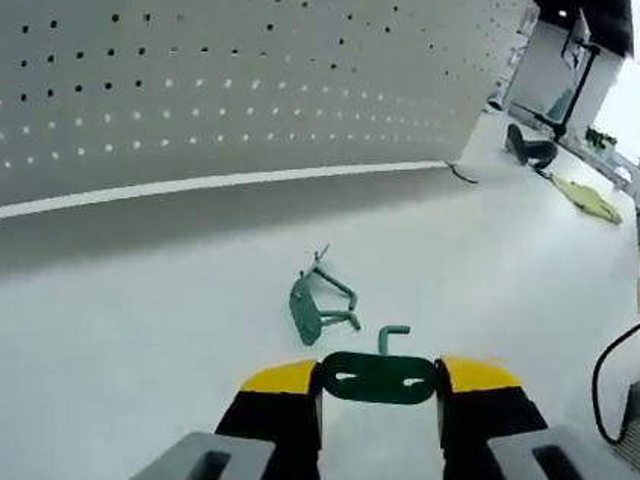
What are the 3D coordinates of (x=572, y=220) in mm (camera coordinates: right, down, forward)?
(506, -30, 499)

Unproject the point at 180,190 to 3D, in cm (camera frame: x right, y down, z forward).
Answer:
(-13.4, -4.4, 28.2)

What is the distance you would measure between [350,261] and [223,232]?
10.8cm

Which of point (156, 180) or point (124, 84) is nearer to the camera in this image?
point (124, 84)

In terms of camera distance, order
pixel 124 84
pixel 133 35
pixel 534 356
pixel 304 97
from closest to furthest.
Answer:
1. pixel 133 35
2. pixel 124 84
3. pixel 534 356
4. pixel 304 97

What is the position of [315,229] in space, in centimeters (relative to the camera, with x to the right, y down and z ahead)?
(-0.4, -0.9, 29.0)

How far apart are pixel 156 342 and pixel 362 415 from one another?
0.126 meters

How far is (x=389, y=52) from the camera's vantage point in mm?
296

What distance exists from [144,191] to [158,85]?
0.326 ft

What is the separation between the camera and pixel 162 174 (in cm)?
26.3

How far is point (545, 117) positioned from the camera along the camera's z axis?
5.034 feet

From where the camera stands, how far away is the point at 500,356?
0.697 ft

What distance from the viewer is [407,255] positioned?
29.2cm

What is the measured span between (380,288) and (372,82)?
0.220m

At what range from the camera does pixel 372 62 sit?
0.971 ft

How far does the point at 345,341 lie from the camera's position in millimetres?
203

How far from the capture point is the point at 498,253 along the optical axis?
331 millimetres

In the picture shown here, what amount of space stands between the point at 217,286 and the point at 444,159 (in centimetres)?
43.2

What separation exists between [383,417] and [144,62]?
28.9cm

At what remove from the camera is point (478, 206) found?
41.6 centimetres

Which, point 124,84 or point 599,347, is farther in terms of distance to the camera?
point 599,347

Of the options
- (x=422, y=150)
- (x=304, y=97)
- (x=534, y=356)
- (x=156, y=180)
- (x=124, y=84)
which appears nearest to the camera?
(x=124, y=84)

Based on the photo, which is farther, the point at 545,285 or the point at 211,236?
the point at 545,285
